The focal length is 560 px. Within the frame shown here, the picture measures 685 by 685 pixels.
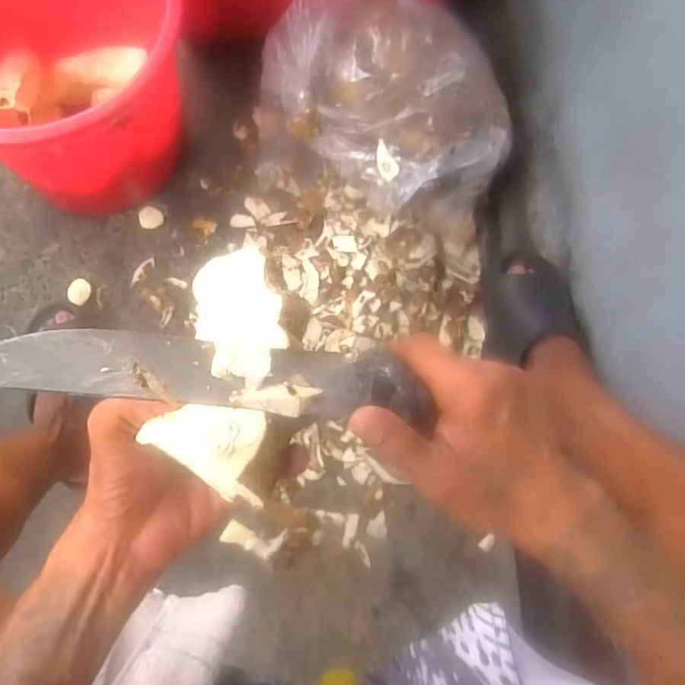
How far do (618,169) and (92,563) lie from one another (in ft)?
2.058

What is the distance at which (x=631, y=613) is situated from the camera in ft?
0.969

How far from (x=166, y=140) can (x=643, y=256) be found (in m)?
0.592

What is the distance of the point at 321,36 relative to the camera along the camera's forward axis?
0.663 meters

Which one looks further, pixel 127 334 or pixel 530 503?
pixel 530 503

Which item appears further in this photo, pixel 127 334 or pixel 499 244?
pixel 499 244

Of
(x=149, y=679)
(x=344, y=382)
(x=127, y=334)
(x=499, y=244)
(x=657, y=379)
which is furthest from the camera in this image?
(x=499, y=244)

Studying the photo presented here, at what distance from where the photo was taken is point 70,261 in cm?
75.6

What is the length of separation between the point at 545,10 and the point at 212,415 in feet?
2.439

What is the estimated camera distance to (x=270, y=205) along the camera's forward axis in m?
0.798

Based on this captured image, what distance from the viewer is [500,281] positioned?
2.352ft

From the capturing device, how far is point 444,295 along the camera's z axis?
0.800 m

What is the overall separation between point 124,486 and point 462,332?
22.90 inches

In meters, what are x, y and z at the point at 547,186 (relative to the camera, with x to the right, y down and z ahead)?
(0.264, -0.209, 0.770)

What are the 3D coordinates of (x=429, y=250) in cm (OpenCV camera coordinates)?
(11.6, -13.1, 79.3)

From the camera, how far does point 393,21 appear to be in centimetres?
65.0

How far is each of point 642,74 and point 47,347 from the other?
2.069 feet

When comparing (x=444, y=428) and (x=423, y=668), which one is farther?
(x=423, y=668)

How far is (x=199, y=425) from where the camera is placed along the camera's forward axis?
0.267 meters

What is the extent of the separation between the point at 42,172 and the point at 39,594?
1.757 feet

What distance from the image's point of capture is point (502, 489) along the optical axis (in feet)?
0.994

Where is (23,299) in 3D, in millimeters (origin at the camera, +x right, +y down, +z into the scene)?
(-452, -61, 733)

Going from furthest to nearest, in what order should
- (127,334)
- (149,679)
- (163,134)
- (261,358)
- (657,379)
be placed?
(163,134), (657,379), (149,679), (261,358), (127,334)
